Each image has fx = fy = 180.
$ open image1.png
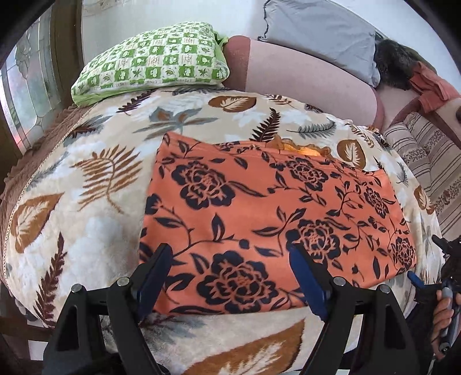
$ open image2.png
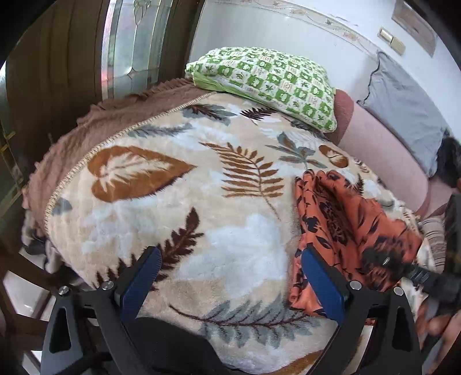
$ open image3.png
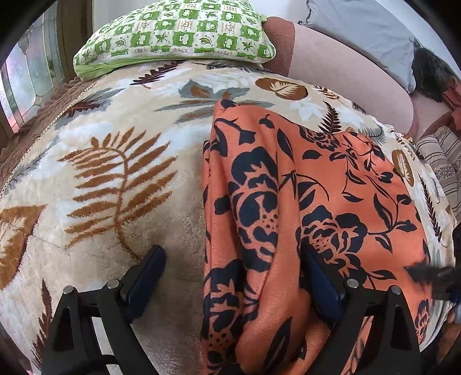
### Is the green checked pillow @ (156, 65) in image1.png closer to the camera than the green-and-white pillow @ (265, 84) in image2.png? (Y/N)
Y

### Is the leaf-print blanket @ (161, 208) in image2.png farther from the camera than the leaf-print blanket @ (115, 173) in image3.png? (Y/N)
Y

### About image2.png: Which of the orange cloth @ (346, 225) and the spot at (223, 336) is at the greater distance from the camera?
the orange cloth @ (346, 225)

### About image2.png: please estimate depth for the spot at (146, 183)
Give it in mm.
219 millimeters

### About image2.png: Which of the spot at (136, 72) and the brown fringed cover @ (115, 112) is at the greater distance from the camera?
the spot at (136, 72)

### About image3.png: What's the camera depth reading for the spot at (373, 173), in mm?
149 millimeters

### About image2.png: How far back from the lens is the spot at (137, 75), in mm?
621 millimeters

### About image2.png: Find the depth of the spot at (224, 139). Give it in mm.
344 millimeters

